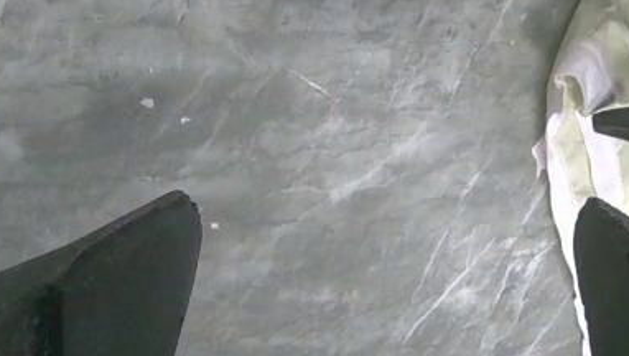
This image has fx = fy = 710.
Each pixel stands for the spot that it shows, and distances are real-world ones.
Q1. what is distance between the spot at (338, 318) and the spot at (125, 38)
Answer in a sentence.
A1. The distance from the spot at (338, 318) to the spot at (125, 38) is 12.5 cm.

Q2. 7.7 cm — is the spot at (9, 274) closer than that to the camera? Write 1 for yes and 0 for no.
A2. 0

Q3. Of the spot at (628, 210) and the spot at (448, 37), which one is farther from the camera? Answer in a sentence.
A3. Comparing how far the spot at (448, 37) and the spot at (628, 210) are from the camera, the farther is the spot at (628, 210).

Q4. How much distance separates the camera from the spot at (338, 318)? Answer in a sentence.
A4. From the lens, the spot at (338, 318) is about 25.8 cm away.

